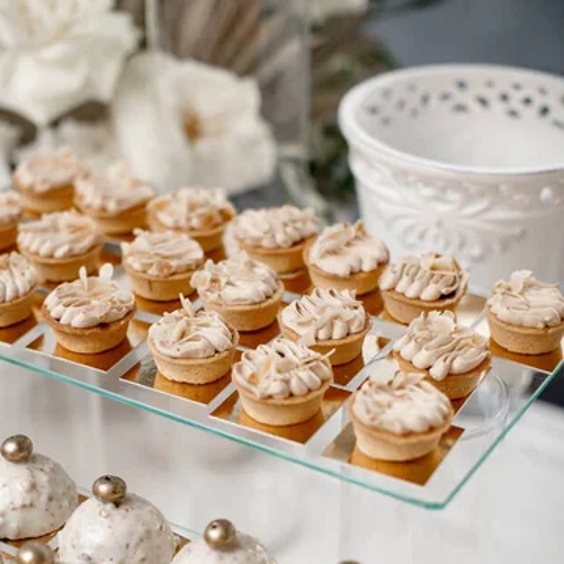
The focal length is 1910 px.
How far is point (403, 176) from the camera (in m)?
0.886
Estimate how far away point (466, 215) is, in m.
0.887
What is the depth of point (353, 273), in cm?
76.5
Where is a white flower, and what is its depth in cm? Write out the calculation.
Position in the image: (191, 124)
Endpoints: (118, 88), (274, 166)
Span in pixels = √((274 − 118)² + (166 − 88)²) = 174 px
Real span ≈ 10.0 cm
Distance from the camera = focal length × real span ÷ span in pixels = 1910 × 10.0 ÷ 174 = 109.8 cm
